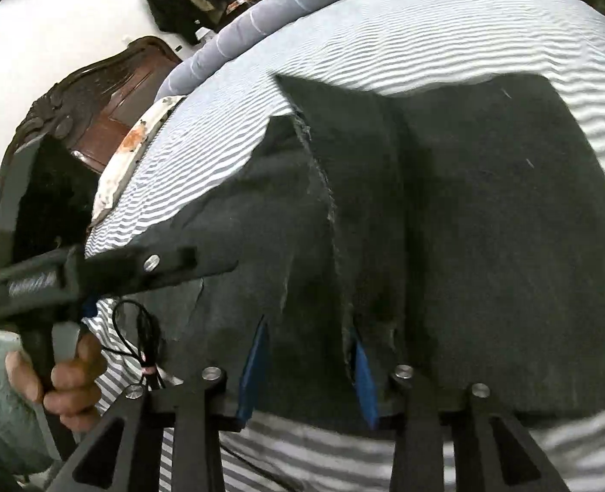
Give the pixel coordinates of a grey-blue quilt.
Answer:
(264, 10)

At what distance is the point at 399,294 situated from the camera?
0.409 feet

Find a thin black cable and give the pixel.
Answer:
[263, 472]

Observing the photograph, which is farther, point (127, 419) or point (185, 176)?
point (185, 176)

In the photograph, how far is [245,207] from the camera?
0.777 feet

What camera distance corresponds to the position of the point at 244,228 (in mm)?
223

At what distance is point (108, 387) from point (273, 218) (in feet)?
1.195

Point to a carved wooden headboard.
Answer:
[105, 92]

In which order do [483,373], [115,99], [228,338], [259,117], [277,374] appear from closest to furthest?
[483,373]
[277,374]
[228,338]
[259,117]
[115,99]

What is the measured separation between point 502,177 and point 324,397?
0.547ft

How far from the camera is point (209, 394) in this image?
0.220 ft

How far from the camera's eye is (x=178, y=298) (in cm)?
24.2

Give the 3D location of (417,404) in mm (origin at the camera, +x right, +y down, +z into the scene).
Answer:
(32, 44, 59)

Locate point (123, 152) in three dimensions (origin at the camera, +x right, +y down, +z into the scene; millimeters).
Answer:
(-653, -345, 762)

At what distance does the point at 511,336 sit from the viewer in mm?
88

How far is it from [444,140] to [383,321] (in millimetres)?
126

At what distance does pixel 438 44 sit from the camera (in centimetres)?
20.8

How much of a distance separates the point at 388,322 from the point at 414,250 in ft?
0.137

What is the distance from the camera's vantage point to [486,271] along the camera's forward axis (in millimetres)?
108

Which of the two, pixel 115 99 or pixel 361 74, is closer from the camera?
pixel 361 74
